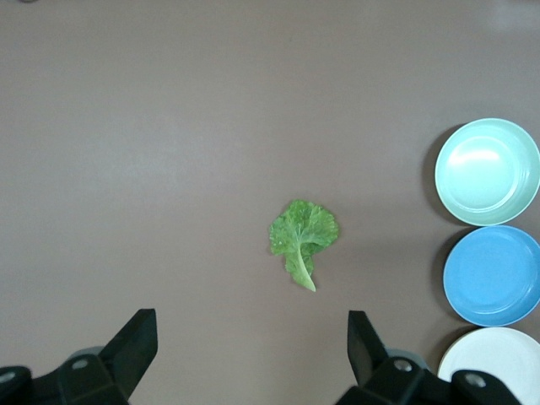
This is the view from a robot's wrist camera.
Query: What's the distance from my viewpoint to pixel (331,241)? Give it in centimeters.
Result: around 61.1 centimeters
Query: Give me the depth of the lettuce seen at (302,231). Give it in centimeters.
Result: around 61.9 centimeters
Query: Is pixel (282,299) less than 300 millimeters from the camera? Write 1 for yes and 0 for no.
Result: 0
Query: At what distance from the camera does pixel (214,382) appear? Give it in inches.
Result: around 26.0 inches
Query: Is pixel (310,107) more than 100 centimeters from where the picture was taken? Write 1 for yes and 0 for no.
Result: 0
